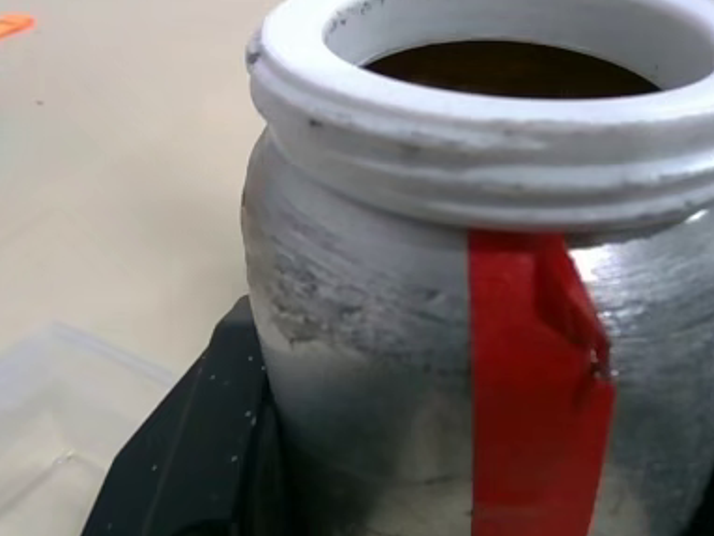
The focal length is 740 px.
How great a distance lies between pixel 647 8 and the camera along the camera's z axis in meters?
0.063

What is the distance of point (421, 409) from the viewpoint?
2.20 inches

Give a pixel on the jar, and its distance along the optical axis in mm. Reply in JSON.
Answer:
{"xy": [505, 424], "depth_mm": 55}

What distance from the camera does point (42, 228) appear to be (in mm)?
373

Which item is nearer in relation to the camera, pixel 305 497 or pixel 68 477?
pixel 305 497

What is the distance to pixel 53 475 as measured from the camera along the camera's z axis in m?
0.243

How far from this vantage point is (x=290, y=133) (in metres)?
0.055

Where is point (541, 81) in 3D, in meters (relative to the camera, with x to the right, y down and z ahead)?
(0.018, -0.018, 0.071)

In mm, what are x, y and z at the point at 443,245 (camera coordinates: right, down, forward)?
(6, -2, 53)

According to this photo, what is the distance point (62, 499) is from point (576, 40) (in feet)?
0.730

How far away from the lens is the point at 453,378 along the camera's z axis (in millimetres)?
54

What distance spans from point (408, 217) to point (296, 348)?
1.5cm

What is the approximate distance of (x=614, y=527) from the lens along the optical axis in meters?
0.059

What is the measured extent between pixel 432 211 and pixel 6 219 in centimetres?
37.5

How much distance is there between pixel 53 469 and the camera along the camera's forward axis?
0.244 m

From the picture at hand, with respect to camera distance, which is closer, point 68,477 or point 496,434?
point 496,434

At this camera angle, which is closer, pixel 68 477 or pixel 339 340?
pixel 339 340
